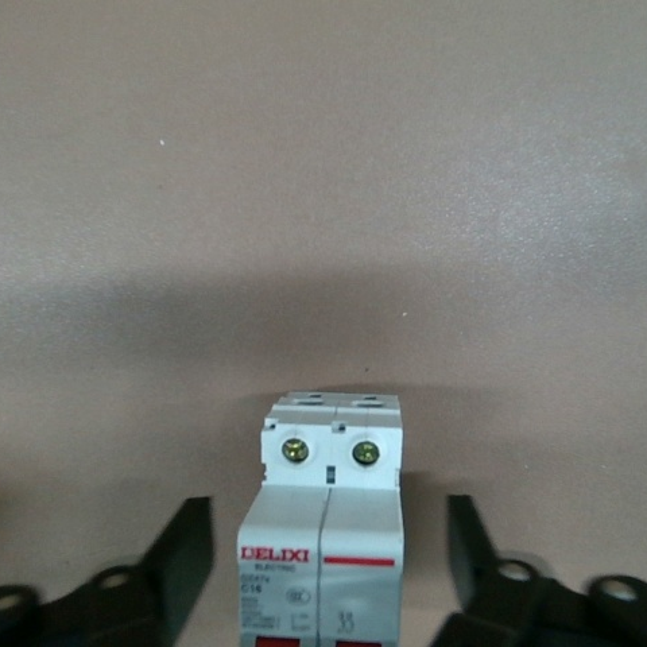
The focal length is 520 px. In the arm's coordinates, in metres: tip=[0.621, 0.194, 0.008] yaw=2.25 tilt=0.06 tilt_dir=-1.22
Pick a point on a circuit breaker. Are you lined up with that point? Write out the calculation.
Circuit breaker: pixel (322, 535)
Spot straight below the gripper: (328, 515)
Gap right in the image ≈ 0.004 m
Gap up in the image ≈ 0.017 m (as if seen from straight overhead; perspective puts the point's pixel below the landing spot)
Image right, in the arm's axes = (cos(yaw), sin(yaw)) = (cos(2.25), sin(2.25)) = (-0.628, 0.778)
Image up, in the arm's axes = (-sin(yaw), cos(yaw)) = (-0.778, -0.628)
Move = gap right × image right + gap up × image up = 0.004 × (-0.628, 0.778) + 0.017 × (-0.778, -0.628) = (-0.016, -0.008) m
Goal = tip + move = (0.621, 0.194) + (-0.016, -0.008) = (0.605, 0.186) m
Distance to move = √((-0.016)² + (-0.008)²) = 0.018 m
Lined up (within 0.02 m)? 0.018 < 0.02, so yes
